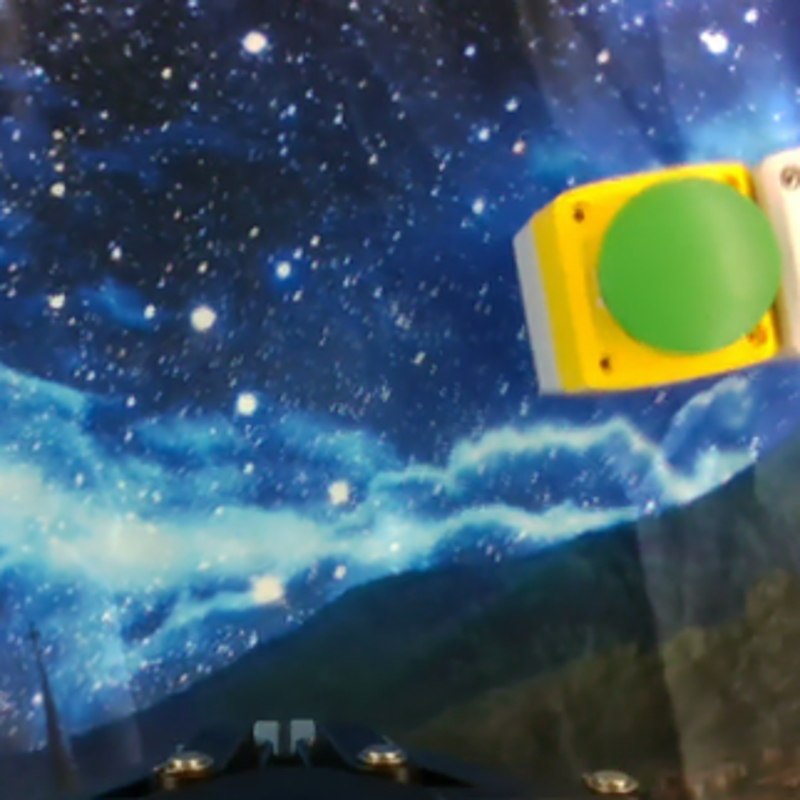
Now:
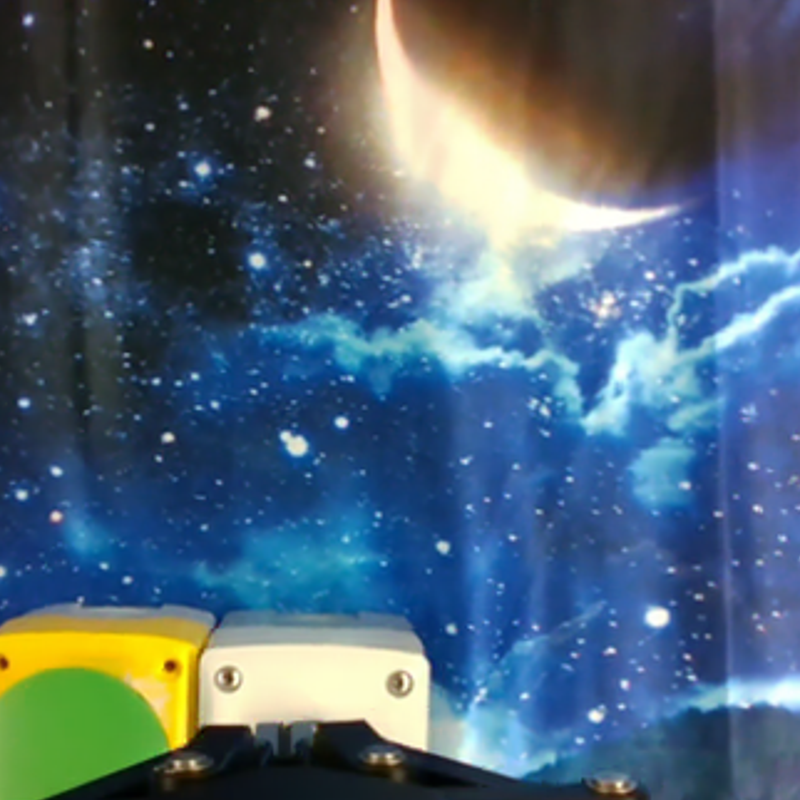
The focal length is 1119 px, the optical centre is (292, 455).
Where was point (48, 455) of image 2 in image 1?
[503, 94]
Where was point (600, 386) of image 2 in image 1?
out of view
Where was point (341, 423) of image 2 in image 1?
[754, 15]
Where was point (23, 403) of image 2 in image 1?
[472, 52]
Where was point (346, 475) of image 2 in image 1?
[765, 61]
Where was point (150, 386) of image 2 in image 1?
[581, 14]
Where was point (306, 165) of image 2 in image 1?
out of view
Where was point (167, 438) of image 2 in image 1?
[605, 58]
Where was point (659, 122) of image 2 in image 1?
out of view
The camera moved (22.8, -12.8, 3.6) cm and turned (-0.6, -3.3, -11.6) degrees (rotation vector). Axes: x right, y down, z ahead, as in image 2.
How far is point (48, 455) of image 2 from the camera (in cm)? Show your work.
Same point in image 1: (503, 94)
Lens distortion: small
Without the rotation = (503, 94) rotated by (0.6, 3.3, 11.6) degrees = (642, 133)
Disparity in x = 642 - 48 = 594 px
Pixels from centre = 642 - 292 = 350 px
Depth = (focal length × move right - pixels from centre × move ahead) / disparity = (1119 × 22.8 - 350 × 3.6) / 594 = (25513.2 - 1260) / 594 = 24253.2 / 594 = 40.8 cm
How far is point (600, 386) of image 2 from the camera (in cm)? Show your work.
Same point in image 1: out of view, so can't triangulate
Estimated depth ≈ 40.5 cm
